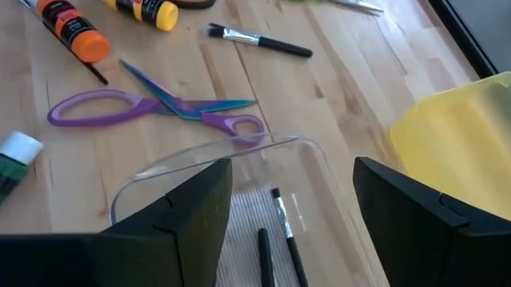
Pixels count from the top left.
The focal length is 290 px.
If someone slid the green paint bottle at 10,160 over to the thinner brush at 218,31, would it travel up or down in the frame?
Answer: Up
The thinner brush at 218,31 doesn't move. Which way, right or left, does the green paint bottle at 10,160 need to travel in the image to reach it?
Answer: Right
If the robot picked up the thinner brush at 218,31 and carried it to the green paint bottle at 10,160, would that object end up farther from the camera or closer to it than where it started?
Answer: Closer
